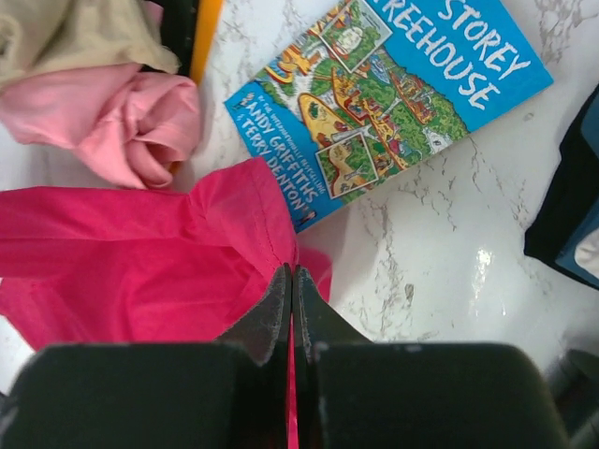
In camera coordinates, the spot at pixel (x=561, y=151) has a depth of 23 cm.
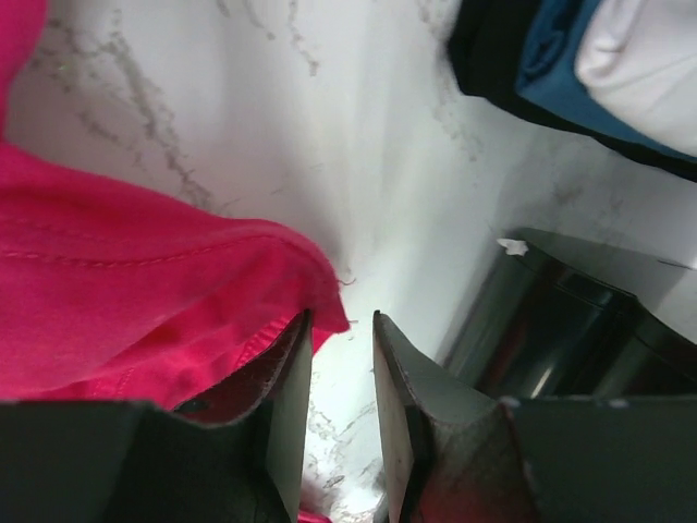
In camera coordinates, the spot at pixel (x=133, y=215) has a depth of 11 cm.
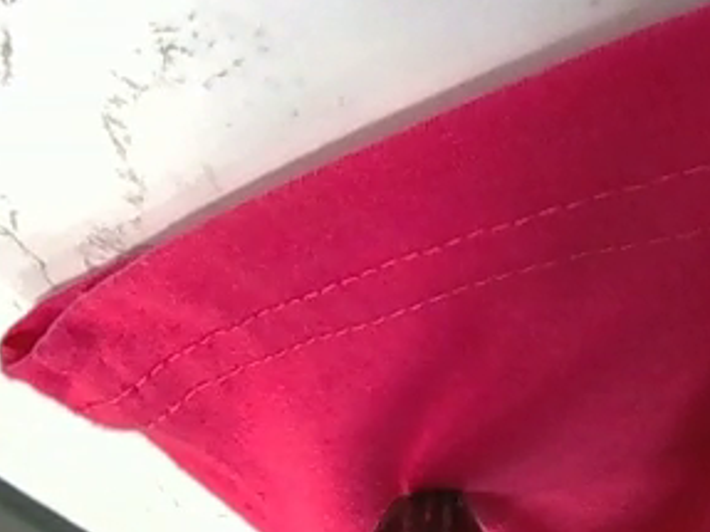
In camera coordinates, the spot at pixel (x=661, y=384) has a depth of 11 cm.
